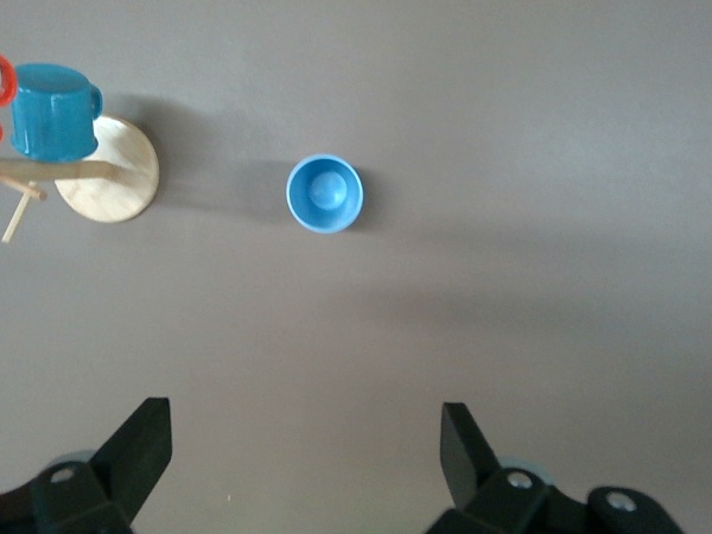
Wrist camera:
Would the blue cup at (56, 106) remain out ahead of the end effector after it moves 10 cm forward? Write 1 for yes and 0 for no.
1

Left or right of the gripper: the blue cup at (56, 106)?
left

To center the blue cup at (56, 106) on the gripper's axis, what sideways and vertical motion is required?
left: 24.0 cm, up: 17.3 cm

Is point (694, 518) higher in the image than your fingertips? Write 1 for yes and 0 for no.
0

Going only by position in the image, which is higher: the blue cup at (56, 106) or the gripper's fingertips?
the blue cup at (56, 106)

